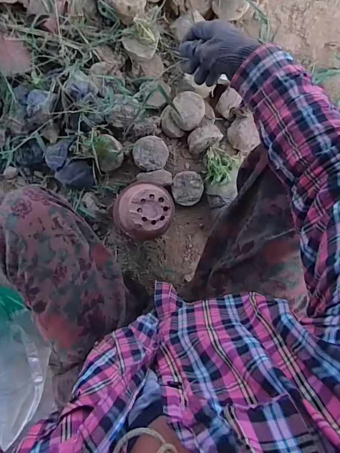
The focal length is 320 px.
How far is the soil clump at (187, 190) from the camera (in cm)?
74.2
